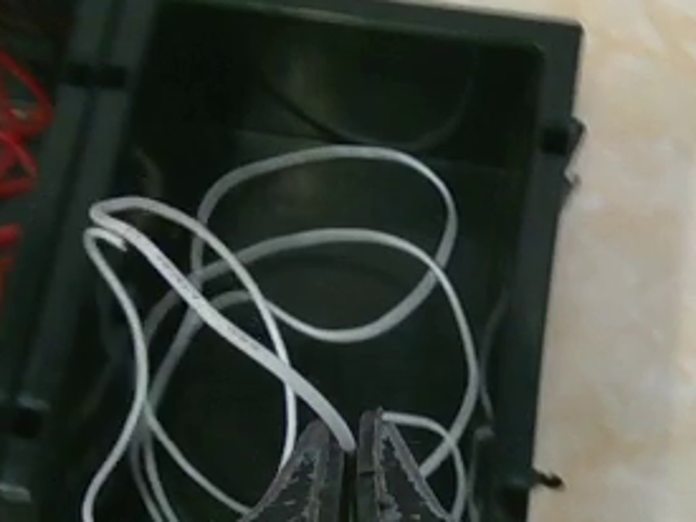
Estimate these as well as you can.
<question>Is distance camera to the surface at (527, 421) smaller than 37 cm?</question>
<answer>Yes.</answer>
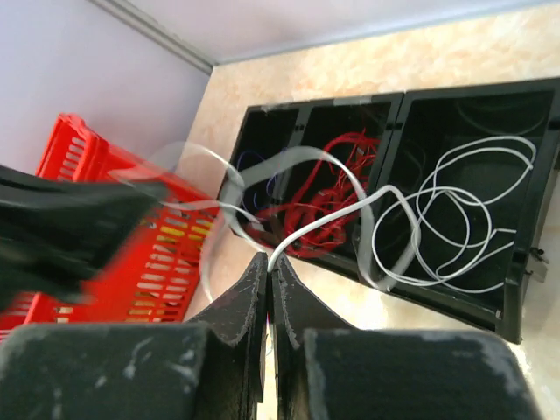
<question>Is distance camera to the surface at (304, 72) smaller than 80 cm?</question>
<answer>Yes.</answer>
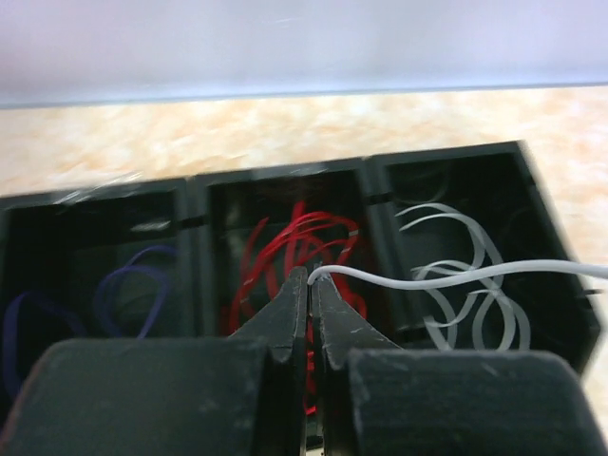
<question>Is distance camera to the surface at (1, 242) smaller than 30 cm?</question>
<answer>Yes.</answer>
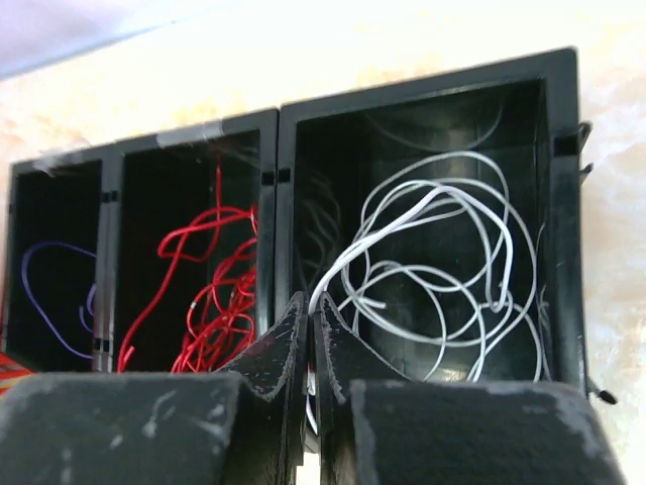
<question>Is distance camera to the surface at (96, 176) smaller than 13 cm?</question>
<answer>No.</answer>
